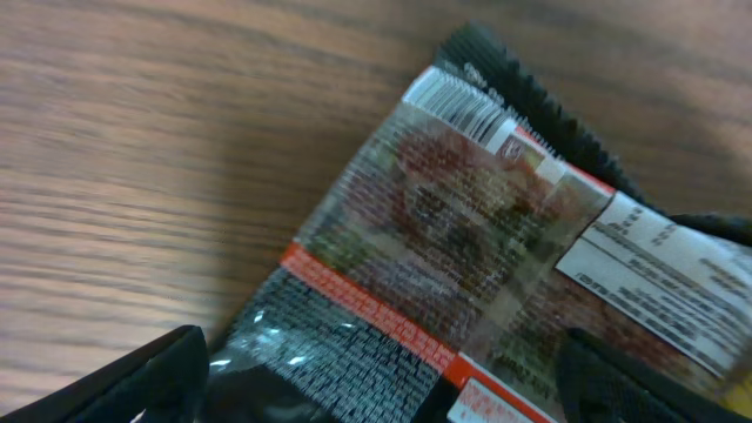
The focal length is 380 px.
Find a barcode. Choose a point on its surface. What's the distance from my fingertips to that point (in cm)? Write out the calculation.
Where the fingertips would meet: at (374, 347), depth ≈ 9.5 cm
Barcode: at (440, 93), depth ≈ 10.5 cm
Ahead = object depth - fingertip depth = 10.5 - 9.5 = 1.0 cm
Right of the fingertips ≈ 1.8 cm
Down from the fingertips ≈ -6.6 cm
Straight-line distance = sqrt(ahead^2 + right^2 + down^2) = sqrt(1.0^2 + 1.8^2 + (-6.6)^2) = 6.9 cm
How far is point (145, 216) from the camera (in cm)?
12.3
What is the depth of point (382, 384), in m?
0.098
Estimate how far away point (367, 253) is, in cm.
10.1
